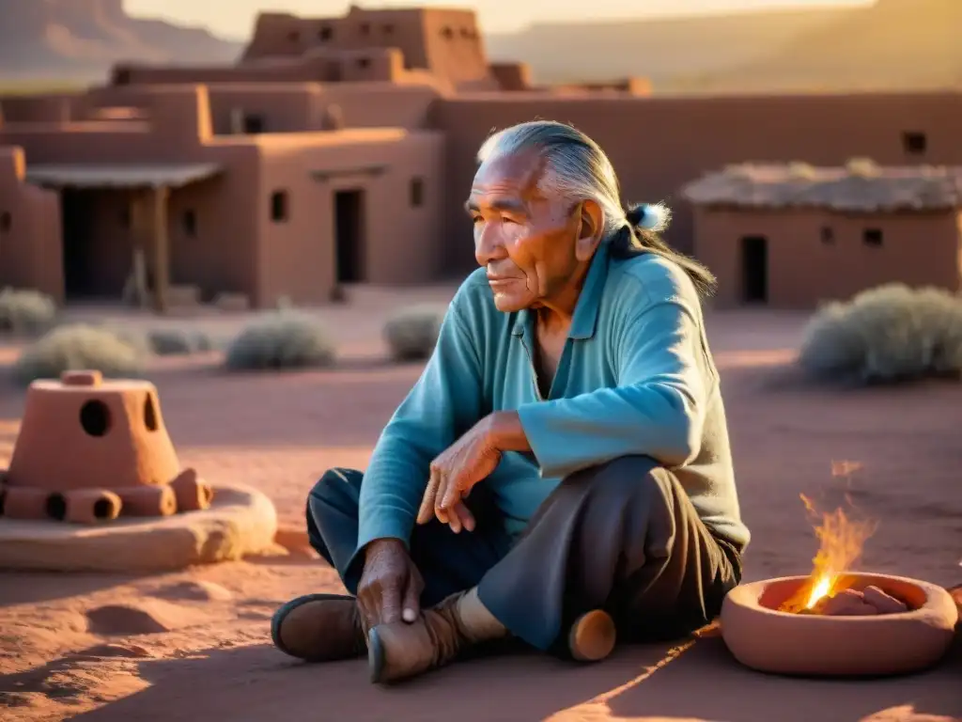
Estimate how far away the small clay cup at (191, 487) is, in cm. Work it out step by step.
Edges: (185, 468), (197, 510)
Actual span ≈ 18.3 cm
Span in the image = √((197 - 185)² + (510 - 468)²) = 44 px
Focal length ≈ 1770 px
Depth = focal length · actual span / span in the image = 1770 · 18.3 / 44 = 736.2 cm
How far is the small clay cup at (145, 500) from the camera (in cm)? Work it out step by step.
Edges: (121, 500), (176, 498)
Actual span ≈ 22.7 cm
Span in the image = √((176 - 121)² + (500 - 498)²) = 55 px
Depth = focal length · actual span / span in the image = 1770 · 22.7 / 55 = 730.5 cm
